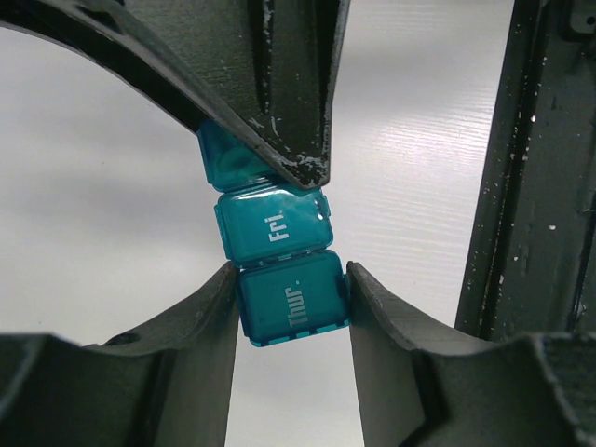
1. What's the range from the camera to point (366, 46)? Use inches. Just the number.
12.4
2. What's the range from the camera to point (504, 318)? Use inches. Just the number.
11.9
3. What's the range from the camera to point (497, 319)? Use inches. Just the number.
12.0
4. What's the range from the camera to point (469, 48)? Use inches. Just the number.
11.9
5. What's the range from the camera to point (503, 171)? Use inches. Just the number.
12.0
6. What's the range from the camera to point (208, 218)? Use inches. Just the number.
13.6
